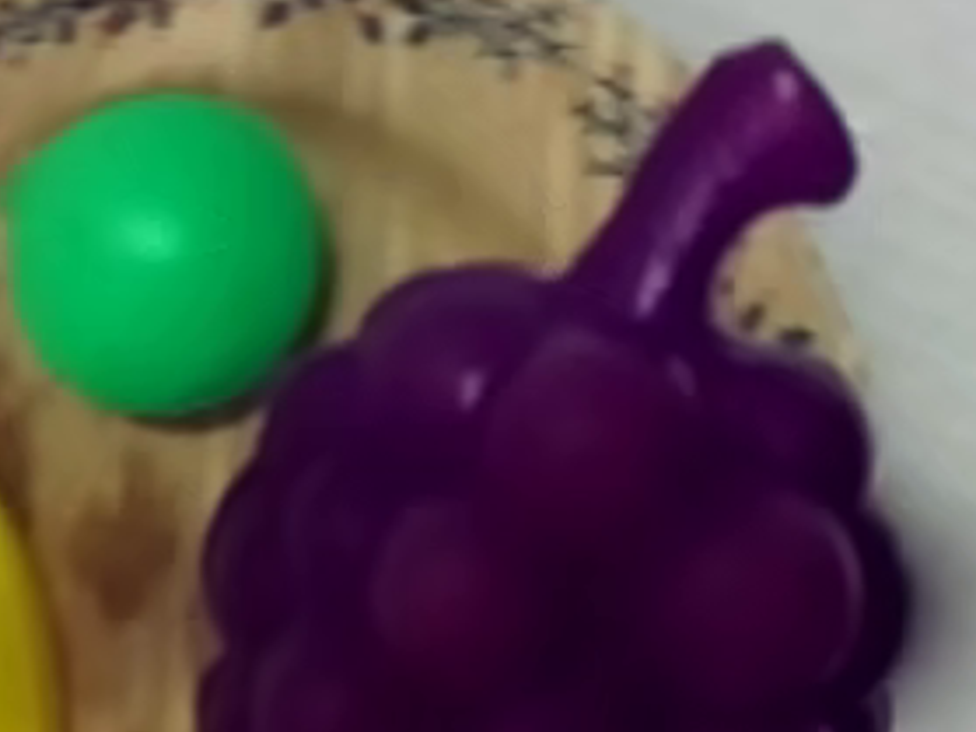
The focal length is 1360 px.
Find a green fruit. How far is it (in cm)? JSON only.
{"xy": [166, 250], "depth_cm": 26.2}
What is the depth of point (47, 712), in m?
0.31
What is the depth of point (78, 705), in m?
0.33
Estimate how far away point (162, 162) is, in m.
0.26
